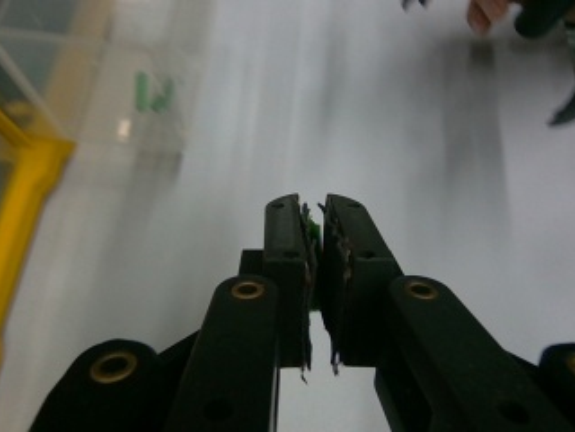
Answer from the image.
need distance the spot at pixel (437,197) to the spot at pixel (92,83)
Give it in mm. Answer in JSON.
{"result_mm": 201}
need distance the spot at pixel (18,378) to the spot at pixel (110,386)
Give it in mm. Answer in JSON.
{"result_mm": 184}
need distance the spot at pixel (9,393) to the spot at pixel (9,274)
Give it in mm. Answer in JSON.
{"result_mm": 58}
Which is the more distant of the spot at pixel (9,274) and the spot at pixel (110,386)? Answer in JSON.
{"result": "spot at pixel (9,274)"}
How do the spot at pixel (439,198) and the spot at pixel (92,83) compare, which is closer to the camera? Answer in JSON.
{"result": "spot at pixel (92,83)"}
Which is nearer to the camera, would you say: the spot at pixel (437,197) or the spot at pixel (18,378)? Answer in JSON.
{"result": "spot at pixel (18,378)"}
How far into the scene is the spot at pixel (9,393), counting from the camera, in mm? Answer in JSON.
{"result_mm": 187}
